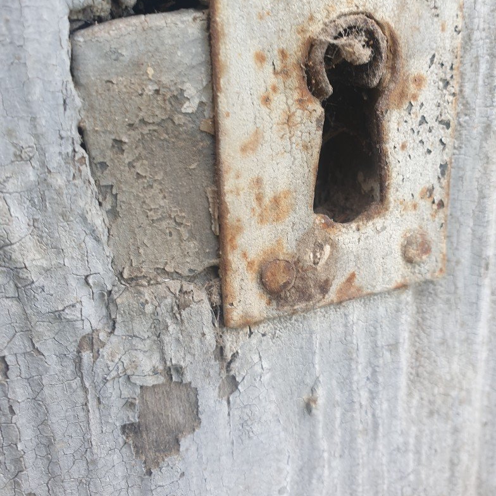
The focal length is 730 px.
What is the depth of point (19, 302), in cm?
11.9
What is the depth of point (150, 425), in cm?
13.3
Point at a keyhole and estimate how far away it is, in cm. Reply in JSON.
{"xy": [350, 114], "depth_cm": 13.9}
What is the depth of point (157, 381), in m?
0.132
